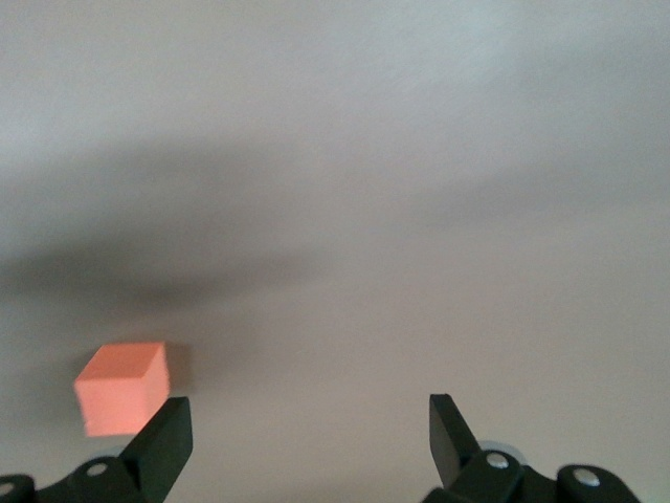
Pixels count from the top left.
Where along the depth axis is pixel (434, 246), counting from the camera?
41.6 centimetres
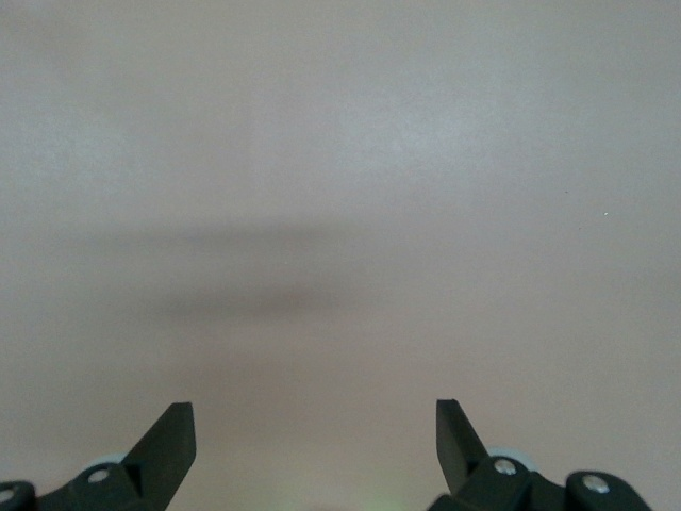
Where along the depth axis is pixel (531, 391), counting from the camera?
64.5 centimetres
